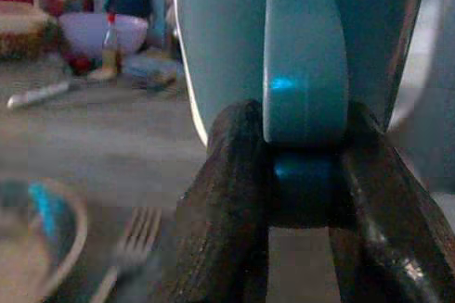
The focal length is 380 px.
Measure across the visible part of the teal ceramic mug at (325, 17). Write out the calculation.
Actual size ≈ 7.3 cm
Edges: (176, 14), (414, 20)
Apparent size = √((414 - 176)² + (20 - 14)²) = 238 px
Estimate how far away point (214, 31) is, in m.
0.104
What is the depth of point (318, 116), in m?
0.069
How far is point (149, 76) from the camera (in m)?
0.590
